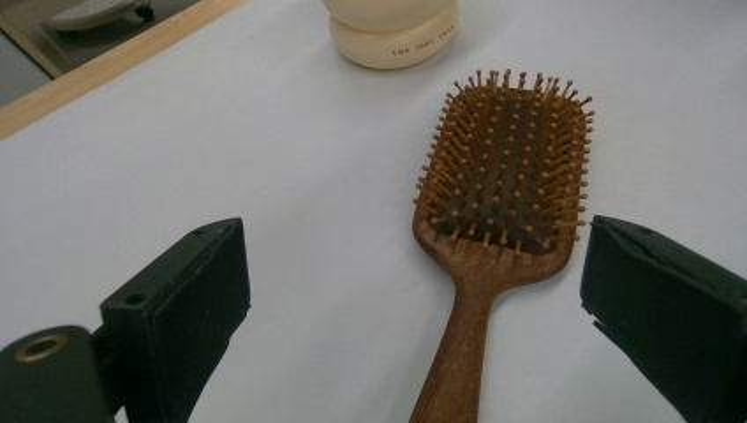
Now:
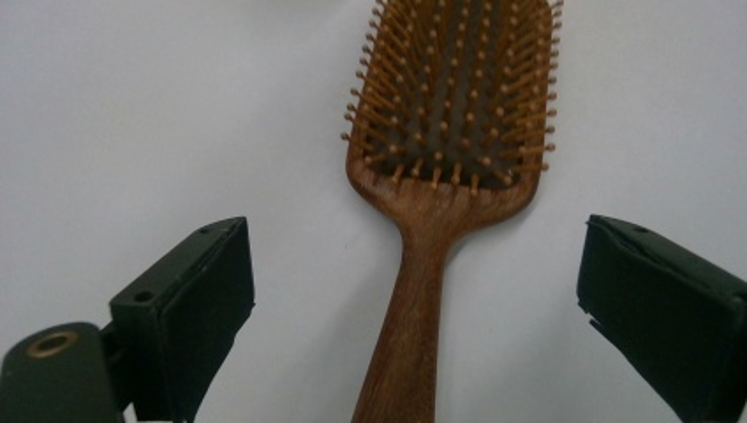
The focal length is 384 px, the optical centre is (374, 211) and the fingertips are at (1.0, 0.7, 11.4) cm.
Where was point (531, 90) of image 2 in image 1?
[566, 178]
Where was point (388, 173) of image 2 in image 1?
[447, 233]
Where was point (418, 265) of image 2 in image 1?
[468, 308]
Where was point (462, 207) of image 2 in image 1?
[506, 265]
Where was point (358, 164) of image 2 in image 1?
[423, 224]
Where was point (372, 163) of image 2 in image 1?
[436, 223]
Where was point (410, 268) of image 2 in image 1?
[461, 310]
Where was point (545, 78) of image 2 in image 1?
[578, 169]
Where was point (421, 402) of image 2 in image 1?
[465, 422]
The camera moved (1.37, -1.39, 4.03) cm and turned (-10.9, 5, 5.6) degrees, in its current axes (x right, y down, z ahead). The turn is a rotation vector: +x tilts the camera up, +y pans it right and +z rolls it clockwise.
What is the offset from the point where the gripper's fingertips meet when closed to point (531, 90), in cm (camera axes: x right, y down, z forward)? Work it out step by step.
Match in image 1: (566, 178)
Lens distortion: small
Without the rotation = (566, 178) rotated by (10.9, -5, -5.6) degrees = (525, 88)
Shift in x = 525 - 531 = -6 px, too small to triangulate
Depth ~ 16.3 cm
Right of the camera = (x - centre x) * depth / focal length = (531 - 374) * 16.3 / 384 = 6.7 cm
Down from the camera = (y - centre y) * depth / focal length = (90 - 211) * 16.3 / 384 = -5.1 cm
Offset = (right, down, depth) - fingertips = (6.7, -5.1, 16.3) - (1.0, 0.7, 11.4) = (5.7, -5.8, 4.9) cm
Would closing now pinch that exact spot? no
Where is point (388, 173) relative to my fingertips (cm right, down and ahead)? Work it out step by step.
Match in image 1: (447, 233)
Lens distortion: small
Without the rotation = (447, 233) rotated by (10.9, -5, -5.6) degrees = (411, 154)
Shift in x = 411 - 388 = 23 px
Pixels from centre = 411 - 374 = 37 px
Depth = (focal length * move right - pixels from centre * move ahead) / shift = (384 * 1.37 - 37 * 4.03) / 23 = (526.08 - 149.11) / 23 = 376.97 / 23 = 16.4 cm
Right of the camera = (x - centre x) * depth / focal length = (388 - 374) * 16.4 / 384 = 0.6 cm
Down from the camera = (y - centre y) * depth / focal length = (173 - 211) * 16.4 / 384 = -1.6 cm
Offset = (right, down, depth) - fingertips = (0.6, -1.6, 16.4) - (1.0, 0.7, 11.4) = (-0.4, -2.3, 5.0) cm
Would closing now pinch that exact spot? no
